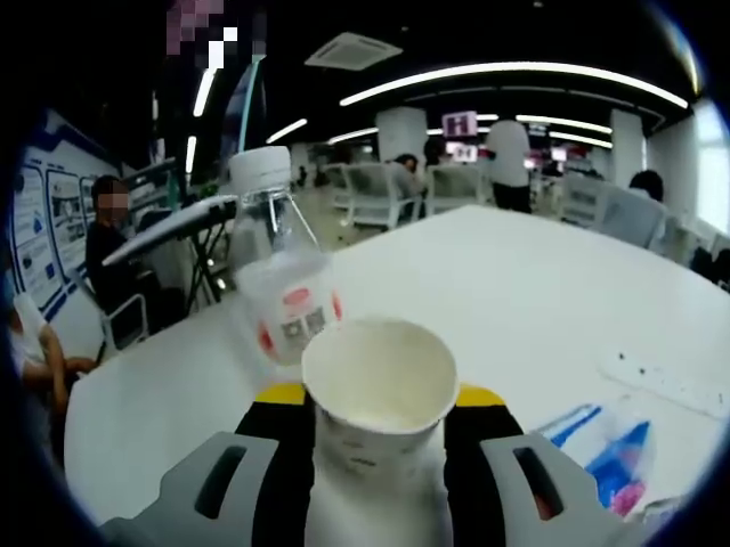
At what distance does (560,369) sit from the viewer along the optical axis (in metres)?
0.16

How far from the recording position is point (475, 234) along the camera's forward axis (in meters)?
0.49

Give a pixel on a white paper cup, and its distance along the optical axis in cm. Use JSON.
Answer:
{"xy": [380, 382], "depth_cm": 11.5}

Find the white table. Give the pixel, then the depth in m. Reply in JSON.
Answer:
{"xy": [536, 285], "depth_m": 0.287}

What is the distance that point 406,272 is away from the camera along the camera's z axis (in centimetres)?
35.4

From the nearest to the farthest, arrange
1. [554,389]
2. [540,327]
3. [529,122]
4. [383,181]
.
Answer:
[554,389]
[540,327]
[383,181]
[529,122]

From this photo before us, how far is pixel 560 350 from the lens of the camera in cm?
17.8

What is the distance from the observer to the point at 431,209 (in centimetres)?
189.6

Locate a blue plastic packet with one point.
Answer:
[605, 456]

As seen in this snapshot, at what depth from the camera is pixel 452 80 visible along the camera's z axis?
11.909 feet

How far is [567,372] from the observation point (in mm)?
154

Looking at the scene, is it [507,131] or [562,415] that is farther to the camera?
[507,131]

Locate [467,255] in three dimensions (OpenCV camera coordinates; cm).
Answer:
(15.5, -3.8, 39.3)

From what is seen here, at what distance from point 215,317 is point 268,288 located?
9.98 inches

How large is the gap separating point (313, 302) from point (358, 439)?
0.07m

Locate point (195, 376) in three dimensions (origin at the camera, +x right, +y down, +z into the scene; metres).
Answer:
(-0.189, 0.103, 0.184)

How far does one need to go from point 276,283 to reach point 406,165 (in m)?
1.92

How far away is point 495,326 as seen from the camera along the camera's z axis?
0.23m

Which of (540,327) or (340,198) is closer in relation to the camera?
(540,327)

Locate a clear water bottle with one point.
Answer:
(280, 285)

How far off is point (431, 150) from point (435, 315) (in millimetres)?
1800
